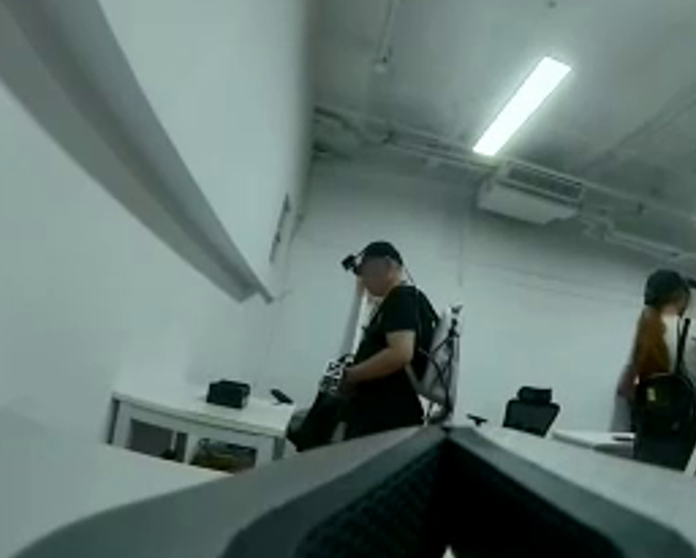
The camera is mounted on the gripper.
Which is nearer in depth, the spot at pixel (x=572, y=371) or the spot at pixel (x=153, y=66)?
the spot at pixel (x=153, y=66)
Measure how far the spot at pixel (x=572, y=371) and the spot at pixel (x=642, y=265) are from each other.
about 1.60 metres
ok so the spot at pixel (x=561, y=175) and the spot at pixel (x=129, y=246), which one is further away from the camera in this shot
the spot at pixel (x=561, y=175)
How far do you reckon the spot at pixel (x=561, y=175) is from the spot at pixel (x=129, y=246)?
about 3.40 metres
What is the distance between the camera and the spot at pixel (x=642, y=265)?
about 3.95 metres
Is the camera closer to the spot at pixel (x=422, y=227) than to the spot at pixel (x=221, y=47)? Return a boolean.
false
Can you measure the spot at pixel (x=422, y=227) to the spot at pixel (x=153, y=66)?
about 3.25 metres
